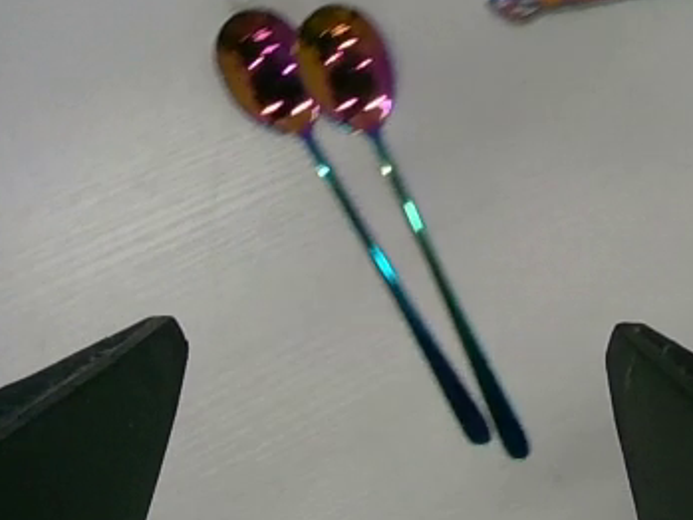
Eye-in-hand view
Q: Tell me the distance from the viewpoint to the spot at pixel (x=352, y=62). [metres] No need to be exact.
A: 0.32 m
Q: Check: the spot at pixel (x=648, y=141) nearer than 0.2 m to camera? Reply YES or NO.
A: NO
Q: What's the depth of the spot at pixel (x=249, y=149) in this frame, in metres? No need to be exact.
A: 0.34 m
